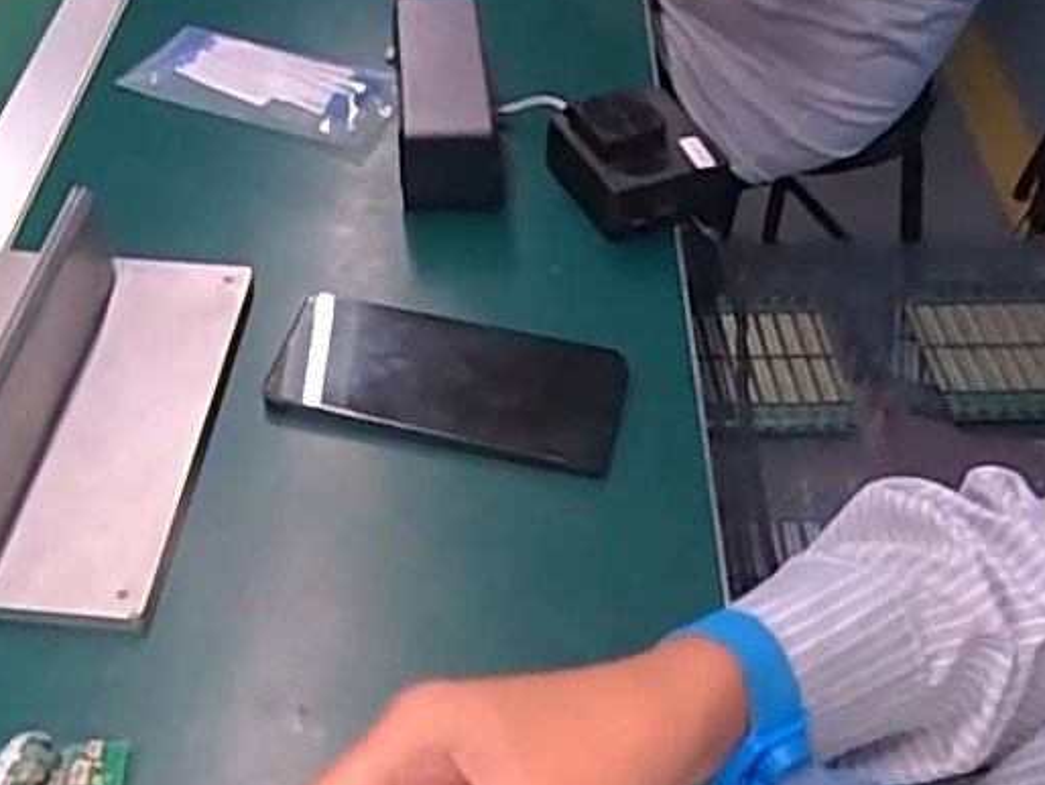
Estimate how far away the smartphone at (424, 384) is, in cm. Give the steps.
Edge pixels: (281, 342), (623, 415)
Physical size parallel to the image plane ≈ 16.0 cm
Apparent size = √((623 − 281)² + (415 − 342)²) = 350 px
Focal length ≈ 1160 px
Distance from the camera = focal length × physical size ÷ apparent size = 1160 × 16.0 ÷ 350 = 53.0 cm
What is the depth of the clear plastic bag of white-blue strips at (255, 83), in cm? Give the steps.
Edge pixels: (143, 59), (394, 117)
Physical size parallel to the image plane ≈ 15.9 cm
Apparent size = √((394 − 143)² + (117 − 59)²) = 258 px
Distance from the camera = focal length × physical size ÷ apparent size = 1160 × 15.9 ÷ 258 = 71.5 cm
